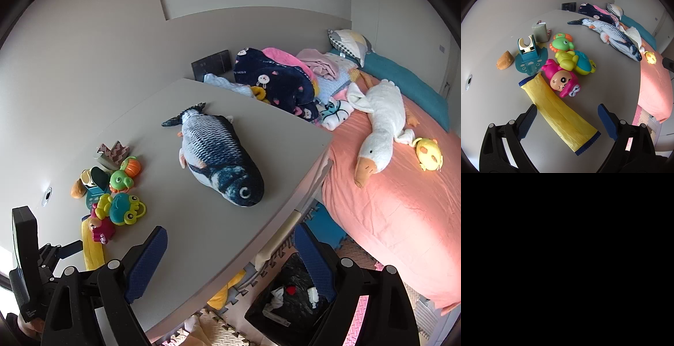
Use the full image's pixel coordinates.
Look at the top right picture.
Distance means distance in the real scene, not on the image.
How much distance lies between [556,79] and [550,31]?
0.554ft

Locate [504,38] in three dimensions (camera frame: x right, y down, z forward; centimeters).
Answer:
(-24.3, -18.0, 20.5)

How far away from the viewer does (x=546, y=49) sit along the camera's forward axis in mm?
174

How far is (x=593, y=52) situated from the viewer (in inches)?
7.06

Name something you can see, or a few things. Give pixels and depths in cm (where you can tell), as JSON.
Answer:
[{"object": "teal tape dispenser", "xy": [528, 53], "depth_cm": 14.5}, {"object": "long yellow wrapper", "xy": [559, 113], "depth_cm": 10.3}, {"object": "brown plush", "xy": [505, 61], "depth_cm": 13.0}, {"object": "grey table", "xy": [494, 96]}, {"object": "pink doll toy", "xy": [563, 82], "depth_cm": 10.6}]

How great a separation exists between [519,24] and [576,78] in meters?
0.371

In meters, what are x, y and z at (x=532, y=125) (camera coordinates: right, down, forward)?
(-0.055, 0.063, 0.110)

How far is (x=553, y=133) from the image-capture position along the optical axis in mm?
107

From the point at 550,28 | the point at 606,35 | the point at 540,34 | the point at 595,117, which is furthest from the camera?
the point at 550,28

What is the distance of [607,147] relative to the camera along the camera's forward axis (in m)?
0.098

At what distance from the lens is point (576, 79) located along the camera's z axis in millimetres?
112

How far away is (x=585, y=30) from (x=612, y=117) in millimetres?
263

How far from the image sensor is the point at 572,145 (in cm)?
8.7

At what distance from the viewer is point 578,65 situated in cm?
12.2

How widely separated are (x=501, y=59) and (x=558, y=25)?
8.43 inches

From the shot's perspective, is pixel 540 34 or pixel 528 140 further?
pixel 540 34

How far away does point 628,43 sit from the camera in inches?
5.90

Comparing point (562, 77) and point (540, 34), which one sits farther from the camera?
point (540, 34)
